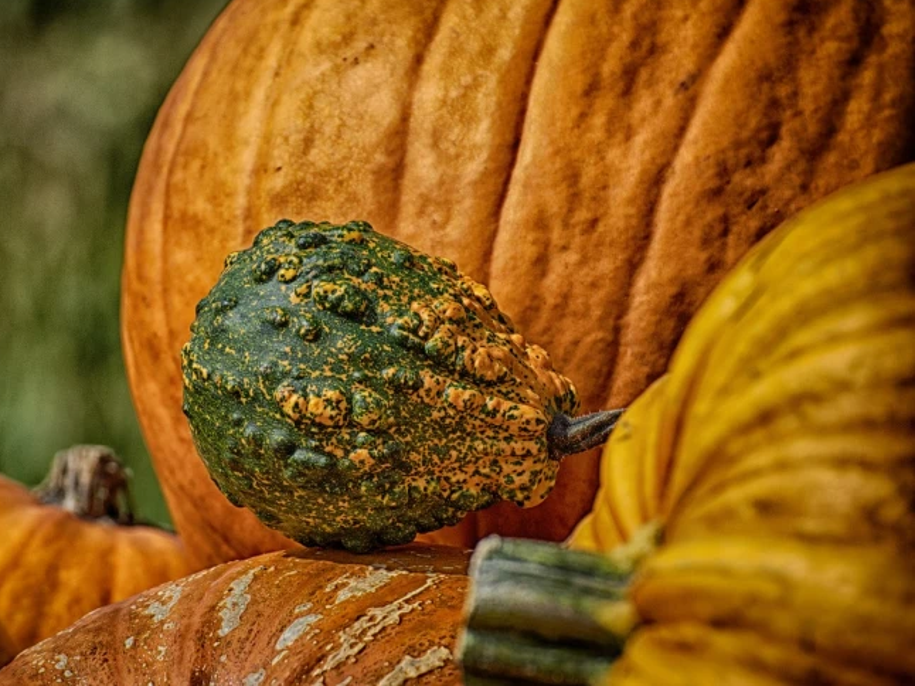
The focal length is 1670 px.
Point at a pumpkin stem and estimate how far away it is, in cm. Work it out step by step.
Position in the image: (88, 484)
Edges: (50, 469), (129, 499)
Apparent span = √((129 − 50)² + (499 − 469)²) = 85 px
True span ≈ 3.2 cm
Distance from the camera = focal length × true span ÷ apparent span = 1670 × 3.2 ÷ 85 = 62.9 cm
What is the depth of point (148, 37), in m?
0.796
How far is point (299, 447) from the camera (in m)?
0.414
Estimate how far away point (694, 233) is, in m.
0.471
